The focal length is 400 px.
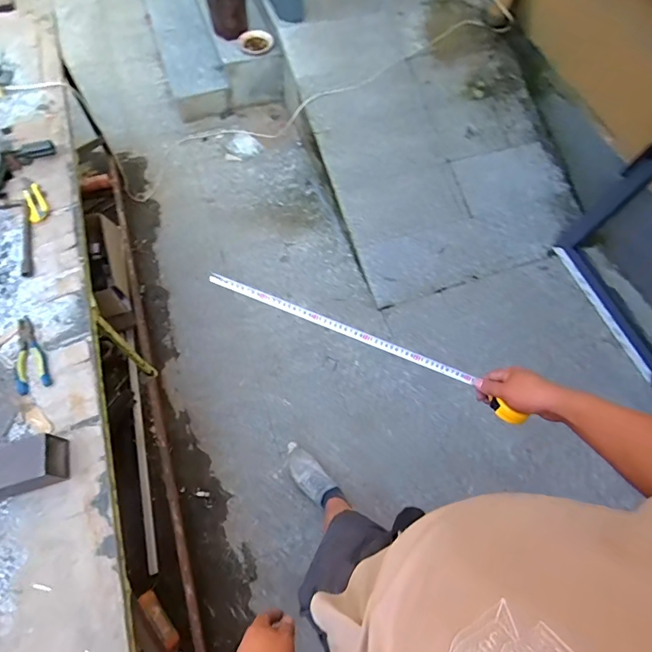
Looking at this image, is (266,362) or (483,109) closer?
(266,362)

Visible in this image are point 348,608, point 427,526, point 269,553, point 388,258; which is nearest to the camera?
point 427,526

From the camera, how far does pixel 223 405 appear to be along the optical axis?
1.549 meters

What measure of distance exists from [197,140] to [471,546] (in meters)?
2.386

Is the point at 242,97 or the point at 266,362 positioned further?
the point at 242,97

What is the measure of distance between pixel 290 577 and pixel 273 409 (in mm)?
554

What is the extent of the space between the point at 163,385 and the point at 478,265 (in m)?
1.499

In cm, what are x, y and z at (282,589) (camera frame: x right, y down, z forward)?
(-13.9, 84.8, 130.2)

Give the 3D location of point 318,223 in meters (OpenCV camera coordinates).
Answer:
(-0.035, -0.503, 1.980)

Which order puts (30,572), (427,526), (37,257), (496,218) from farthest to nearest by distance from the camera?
(496,218), (37,257), (30,572), (427,526)

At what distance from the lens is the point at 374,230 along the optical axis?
1.882 meters

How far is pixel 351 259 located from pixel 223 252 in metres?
0.578

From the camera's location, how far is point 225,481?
4.713 ft

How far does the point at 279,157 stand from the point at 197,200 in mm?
528

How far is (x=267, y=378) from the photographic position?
5.243 feet

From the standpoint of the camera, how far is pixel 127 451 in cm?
142.3

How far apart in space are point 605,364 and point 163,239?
2059 mm

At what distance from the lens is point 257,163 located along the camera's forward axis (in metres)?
2.157

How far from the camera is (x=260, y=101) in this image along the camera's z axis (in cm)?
232.6

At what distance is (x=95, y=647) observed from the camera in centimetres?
66.8

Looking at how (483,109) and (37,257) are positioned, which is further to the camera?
(483,109)

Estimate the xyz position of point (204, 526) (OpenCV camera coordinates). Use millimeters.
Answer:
(-407, 669, 1354)

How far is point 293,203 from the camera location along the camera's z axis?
205.2 centimetres
